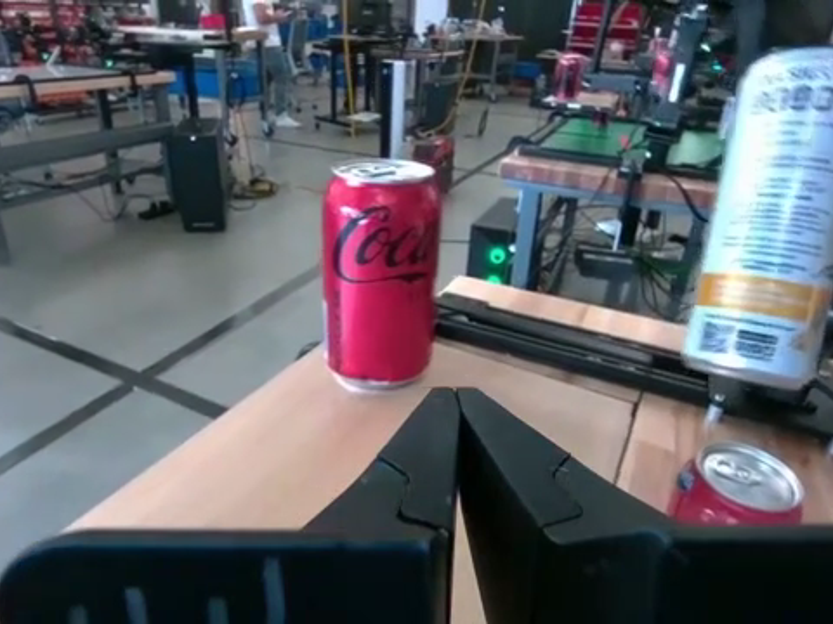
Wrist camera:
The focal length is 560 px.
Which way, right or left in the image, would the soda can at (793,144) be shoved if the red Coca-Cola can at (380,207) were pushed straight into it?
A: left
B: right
B
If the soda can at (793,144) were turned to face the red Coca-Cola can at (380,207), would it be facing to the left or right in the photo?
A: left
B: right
A
